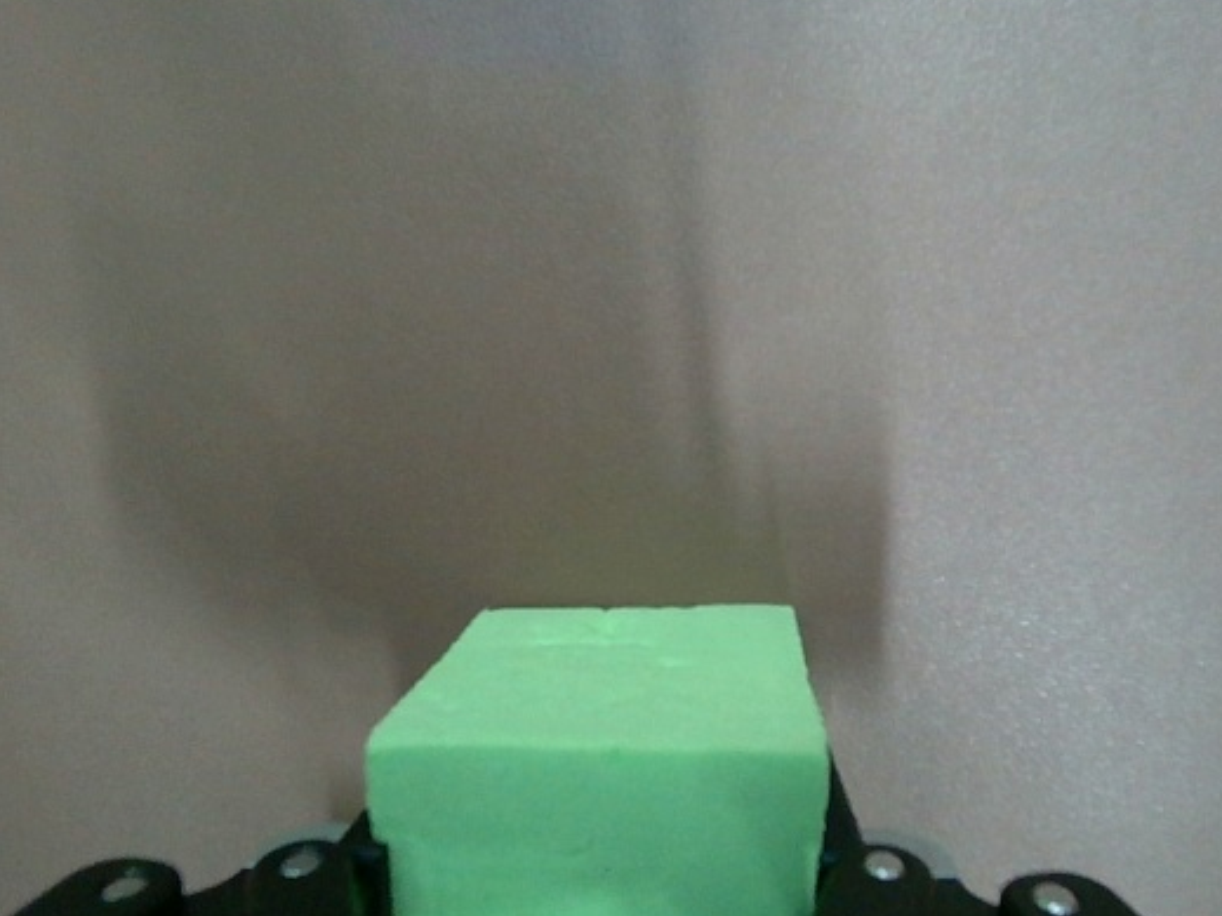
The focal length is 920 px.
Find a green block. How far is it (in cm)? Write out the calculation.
Pixel: (596, 782)
Edges: (370, 812), (822, 812)
Apparent size = 822 - 370 = 452 px
Real size ≈ 5.8 cm
Distance from the camera = focal length * real size / apparent size = 920 * 5.8 / 452 = 11.8 cm
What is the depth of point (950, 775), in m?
0.170
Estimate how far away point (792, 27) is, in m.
0.151
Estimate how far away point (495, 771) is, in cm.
11.4
